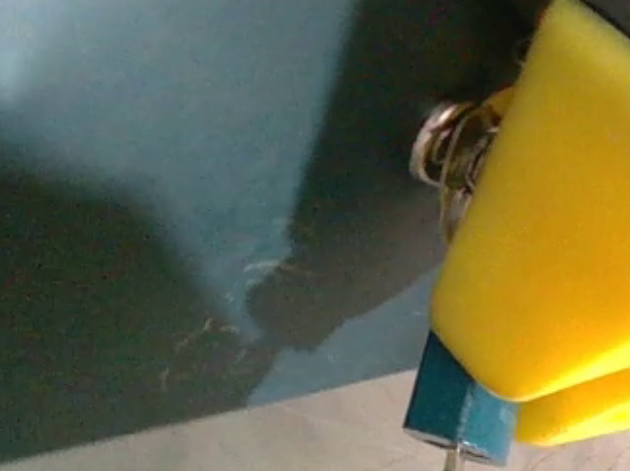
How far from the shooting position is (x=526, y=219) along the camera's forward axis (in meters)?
0.074

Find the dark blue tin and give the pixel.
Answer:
(109, 45)

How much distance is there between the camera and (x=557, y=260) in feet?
0.235

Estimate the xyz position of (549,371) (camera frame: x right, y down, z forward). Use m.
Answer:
(0.024, 0.014, 0.075)

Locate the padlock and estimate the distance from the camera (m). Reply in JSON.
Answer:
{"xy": [456, 415], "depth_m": 0.083}

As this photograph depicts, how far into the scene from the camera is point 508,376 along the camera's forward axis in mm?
78

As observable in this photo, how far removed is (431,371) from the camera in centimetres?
8.7

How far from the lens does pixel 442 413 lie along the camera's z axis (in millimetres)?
84

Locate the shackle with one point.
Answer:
(450, 152)

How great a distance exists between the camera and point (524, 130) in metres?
0.073

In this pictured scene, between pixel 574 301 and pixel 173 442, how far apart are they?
0.355 ft

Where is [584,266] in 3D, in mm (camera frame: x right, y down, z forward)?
(26, 3, 69)

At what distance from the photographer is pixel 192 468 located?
0.514 feet

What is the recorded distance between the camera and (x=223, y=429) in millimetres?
166
